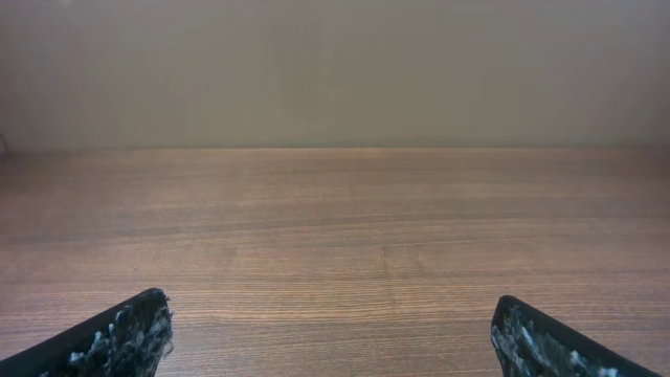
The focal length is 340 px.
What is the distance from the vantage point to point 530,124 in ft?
2.067

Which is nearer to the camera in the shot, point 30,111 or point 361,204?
point 361,204

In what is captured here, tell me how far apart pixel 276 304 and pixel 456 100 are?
478mm

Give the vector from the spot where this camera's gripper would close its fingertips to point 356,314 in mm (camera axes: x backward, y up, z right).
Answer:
(-205, -77, 20)

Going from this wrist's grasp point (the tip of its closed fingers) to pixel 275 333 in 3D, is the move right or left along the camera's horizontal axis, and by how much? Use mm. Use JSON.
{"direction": "left", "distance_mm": 49}

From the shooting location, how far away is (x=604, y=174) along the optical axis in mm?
543

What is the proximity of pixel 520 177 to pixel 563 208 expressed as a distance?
0.298 ft

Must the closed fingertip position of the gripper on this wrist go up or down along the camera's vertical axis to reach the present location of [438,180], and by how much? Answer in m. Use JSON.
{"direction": "up", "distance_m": 0.048}

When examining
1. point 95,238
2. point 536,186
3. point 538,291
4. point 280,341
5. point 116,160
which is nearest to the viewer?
point 280,341

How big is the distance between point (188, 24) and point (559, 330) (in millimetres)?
606

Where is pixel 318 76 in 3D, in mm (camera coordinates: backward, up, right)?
(-574, 191, -28)

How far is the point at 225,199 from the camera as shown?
1.523 ft

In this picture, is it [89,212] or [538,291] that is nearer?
[538,291]

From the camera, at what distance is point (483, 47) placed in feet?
1.839

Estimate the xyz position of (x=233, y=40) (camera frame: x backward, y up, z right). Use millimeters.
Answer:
(-541, 239, -162)

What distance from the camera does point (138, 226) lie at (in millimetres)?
410

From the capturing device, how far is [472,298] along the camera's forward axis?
1.042ft

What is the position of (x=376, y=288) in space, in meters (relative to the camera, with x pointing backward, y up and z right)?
(-0.328, -0.095, 0.040)

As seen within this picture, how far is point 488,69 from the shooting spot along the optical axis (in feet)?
1.899

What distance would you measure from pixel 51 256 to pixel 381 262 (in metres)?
0.355

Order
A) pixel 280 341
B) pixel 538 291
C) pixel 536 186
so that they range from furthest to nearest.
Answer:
pixel 536 186, pixel 538 291, pixel 280 341

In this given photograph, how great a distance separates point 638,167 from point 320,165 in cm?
53.6

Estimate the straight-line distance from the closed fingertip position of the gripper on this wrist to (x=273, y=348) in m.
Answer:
0.205

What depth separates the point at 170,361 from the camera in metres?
0.260

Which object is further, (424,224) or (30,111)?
(30,111)

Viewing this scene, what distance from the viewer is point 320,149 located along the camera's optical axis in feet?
2.019

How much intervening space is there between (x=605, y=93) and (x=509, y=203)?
1.134ft
